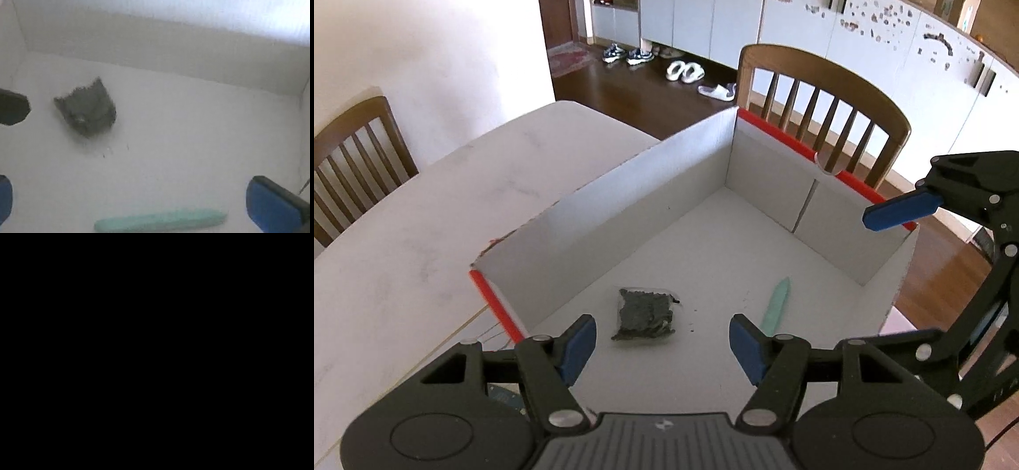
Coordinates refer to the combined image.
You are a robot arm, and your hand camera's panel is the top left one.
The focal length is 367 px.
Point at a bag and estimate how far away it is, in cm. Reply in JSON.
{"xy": [87, 113], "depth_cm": 28.8}
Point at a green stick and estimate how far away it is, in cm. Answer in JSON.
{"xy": [160, 223], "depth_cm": 26.0}
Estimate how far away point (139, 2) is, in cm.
28.3
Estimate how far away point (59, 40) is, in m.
0.341
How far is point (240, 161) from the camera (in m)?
0.286
